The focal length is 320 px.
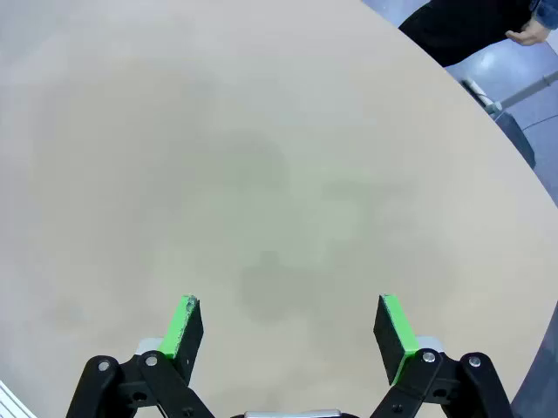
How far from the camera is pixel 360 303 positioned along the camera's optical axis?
10.60 inches

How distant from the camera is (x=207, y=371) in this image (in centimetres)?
24.0

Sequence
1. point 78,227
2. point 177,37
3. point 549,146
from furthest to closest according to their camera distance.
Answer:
point 549,146
point 177,37
point 78,227

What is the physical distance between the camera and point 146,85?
25.9 centimetres

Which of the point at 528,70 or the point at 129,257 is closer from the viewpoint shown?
the point at 129,257

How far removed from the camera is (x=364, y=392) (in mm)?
260

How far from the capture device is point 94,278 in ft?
0.764

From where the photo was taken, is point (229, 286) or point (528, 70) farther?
point (528, 70)

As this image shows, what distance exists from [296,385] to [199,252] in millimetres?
145

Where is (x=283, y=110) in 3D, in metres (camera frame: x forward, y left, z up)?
(0.278, -0.003, 0.096)

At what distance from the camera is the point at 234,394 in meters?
0.241

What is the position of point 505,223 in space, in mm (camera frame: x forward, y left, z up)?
(312, -271, -10)

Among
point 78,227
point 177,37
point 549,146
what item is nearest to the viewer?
point 78,227

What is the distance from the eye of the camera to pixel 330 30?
300 mm

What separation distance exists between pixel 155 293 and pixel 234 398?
114 mm

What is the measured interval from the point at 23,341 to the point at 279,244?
26.7cm

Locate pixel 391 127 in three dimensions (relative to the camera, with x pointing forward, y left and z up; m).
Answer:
(0.296, -0.112, 0.088)

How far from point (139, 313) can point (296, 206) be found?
0.162 m

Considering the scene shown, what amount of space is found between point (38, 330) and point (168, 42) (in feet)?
1.001

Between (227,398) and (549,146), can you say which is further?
(549,146)

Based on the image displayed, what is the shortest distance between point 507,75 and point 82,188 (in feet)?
7.136

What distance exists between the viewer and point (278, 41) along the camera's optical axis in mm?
287

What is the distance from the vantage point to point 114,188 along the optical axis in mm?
245
